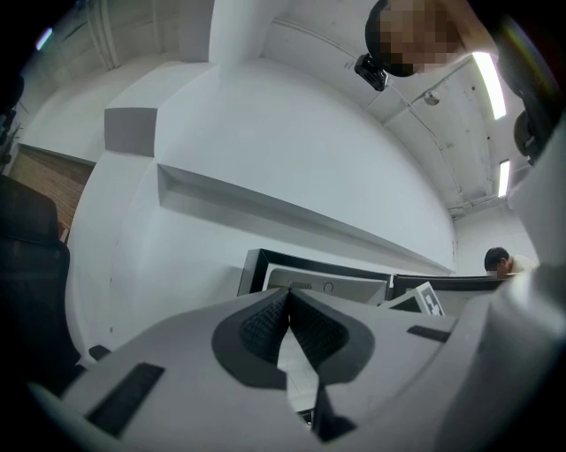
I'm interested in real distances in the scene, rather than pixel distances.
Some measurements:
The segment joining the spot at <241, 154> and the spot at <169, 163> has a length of 32cm.
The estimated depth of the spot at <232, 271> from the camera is 57cm.
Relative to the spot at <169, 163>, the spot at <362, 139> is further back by 51cm.
